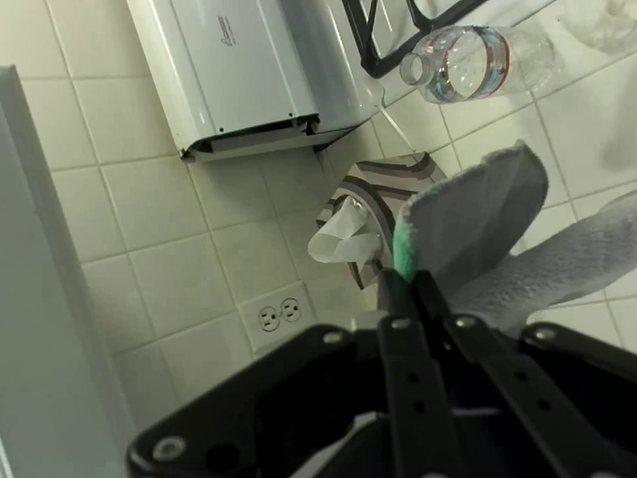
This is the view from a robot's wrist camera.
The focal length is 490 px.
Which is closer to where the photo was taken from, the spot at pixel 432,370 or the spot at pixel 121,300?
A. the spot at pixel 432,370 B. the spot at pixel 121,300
A.
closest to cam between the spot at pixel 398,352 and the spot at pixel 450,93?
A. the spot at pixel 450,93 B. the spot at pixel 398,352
B.
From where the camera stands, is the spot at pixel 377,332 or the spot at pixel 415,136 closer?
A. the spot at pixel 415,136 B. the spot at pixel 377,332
B.
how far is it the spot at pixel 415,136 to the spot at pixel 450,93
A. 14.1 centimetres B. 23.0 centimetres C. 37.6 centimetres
B.
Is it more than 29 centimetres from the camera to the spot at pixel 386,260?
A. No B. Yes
B.
